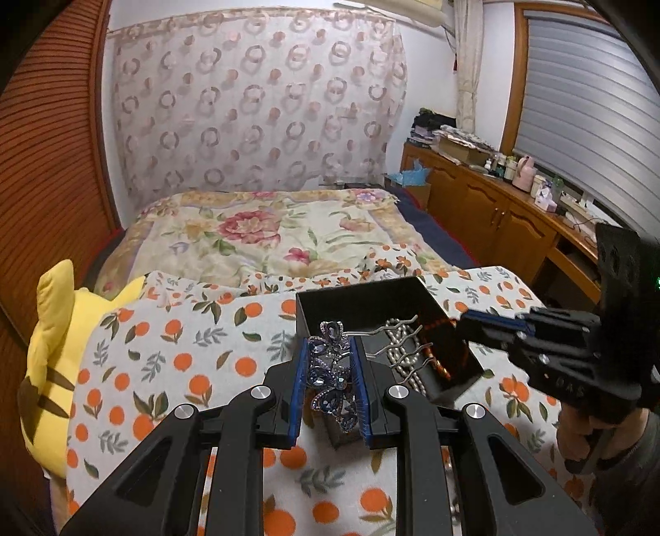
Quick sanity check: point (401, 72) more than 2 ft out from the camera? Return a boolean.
true
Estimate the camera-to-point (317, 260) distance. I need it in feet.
approx. 2.7 ft
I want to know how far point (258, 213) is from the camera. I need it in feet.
approx. 3.5 ft
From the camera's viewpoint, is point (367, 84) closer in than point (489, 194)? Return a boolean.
false
